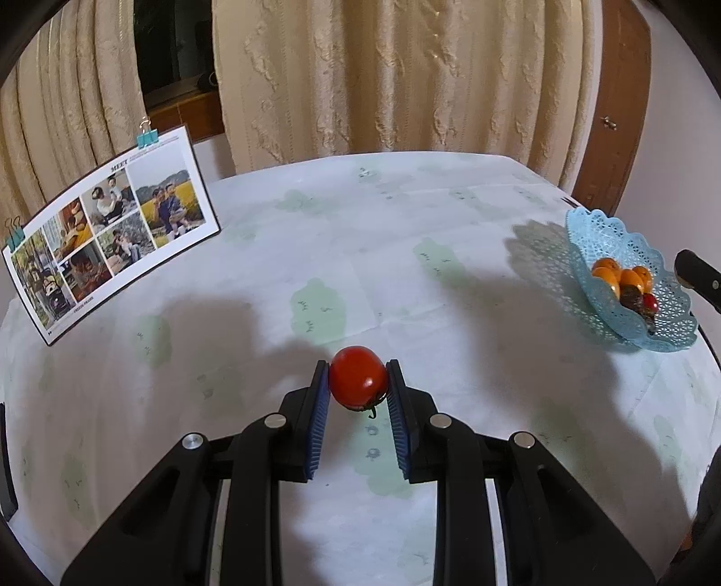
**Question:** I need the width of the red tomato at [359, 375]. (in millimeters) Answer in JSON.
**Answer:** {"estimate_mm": 25}

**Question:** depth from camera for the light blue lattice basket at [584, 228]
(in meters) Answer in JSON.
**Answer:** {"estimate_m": 0.249}

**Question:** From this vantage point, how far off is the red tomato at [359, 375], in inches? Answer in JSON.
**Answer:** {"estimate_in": 4.1}

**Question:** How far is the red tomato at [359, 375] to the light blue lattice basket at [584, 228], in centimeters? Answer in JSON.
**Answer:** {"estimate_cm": 33.4}

